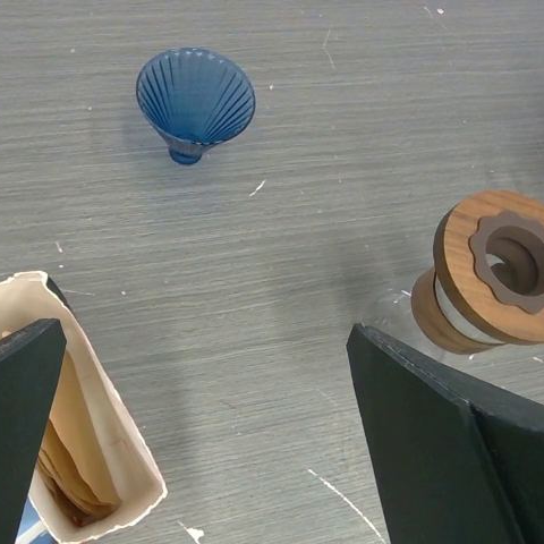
Prompt: Depth to the blue ribbed cone, please. No need to be exact.
Response: 42 centimeters

Prompt: What gripper opening do I need for the blue ribbed cone? No need to be exact.
Response: 9 centimeters

